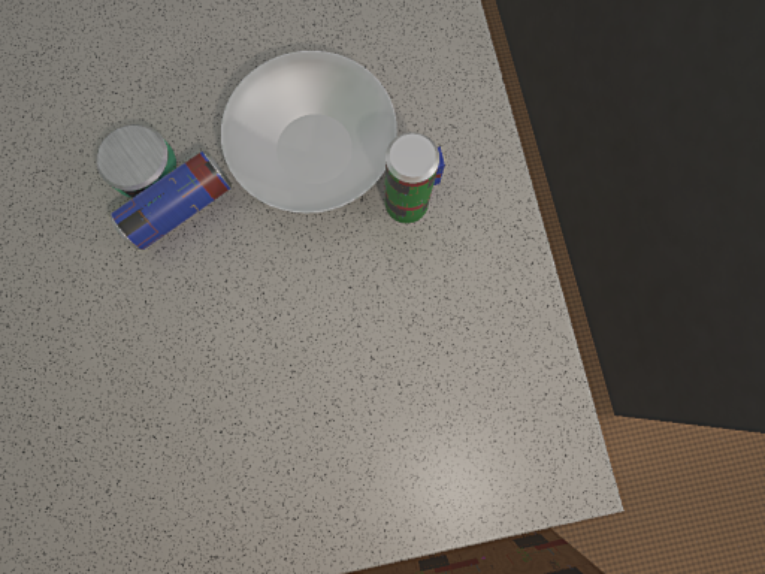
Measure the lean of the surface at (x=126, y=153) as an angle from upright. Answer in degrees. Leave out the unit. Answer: 90
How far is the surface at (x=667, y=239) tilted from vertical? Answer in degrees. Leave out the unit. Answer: 0
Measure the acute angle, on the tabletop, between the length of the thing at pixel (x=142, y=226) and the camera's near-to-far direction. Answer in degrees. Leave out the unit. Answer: 52
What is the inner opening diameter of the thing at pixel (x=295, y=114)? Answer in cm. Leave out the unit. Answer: 20
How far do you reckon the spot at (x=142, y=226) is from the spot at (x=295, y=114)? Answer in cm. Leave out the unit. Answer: 23
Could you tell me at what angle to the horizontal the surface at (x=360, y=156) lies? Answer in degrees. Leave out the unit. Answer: 31
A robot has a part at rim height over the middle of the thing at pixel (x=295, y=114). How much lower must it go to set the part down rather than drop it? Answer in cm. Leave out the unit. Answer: 5
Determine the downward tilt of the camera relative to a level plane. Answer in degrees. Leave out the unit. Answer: 79
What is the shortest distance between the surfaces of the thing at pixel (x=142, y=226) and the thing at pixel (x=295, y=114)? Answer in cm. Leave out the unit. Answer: 1
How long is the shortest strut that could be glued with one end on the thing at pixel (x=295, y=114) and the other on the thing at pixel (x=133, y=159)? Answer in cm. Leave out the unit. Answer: 7
